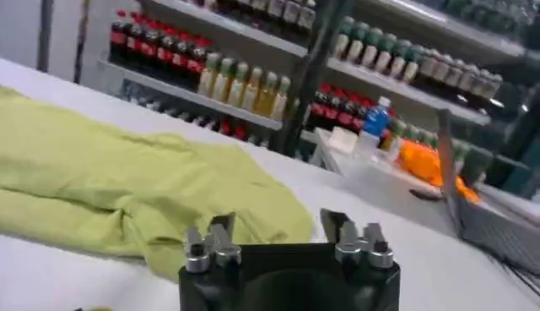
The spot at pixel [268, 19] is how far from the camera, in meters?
Its depth is about 1.29 meters.
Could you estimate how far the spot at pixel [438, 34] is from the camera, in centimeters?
145 centimeters, roughly.
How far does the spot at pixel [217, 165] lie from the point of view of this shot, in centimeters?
Looks like 47 centimeters.
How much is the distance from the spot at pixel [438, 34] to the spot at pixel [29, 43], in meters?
~2.46 meters
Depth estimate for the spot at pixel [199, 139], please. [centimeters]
It's about 56 centimeters away.
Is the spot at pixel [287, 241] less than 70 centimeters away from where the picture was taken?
yes
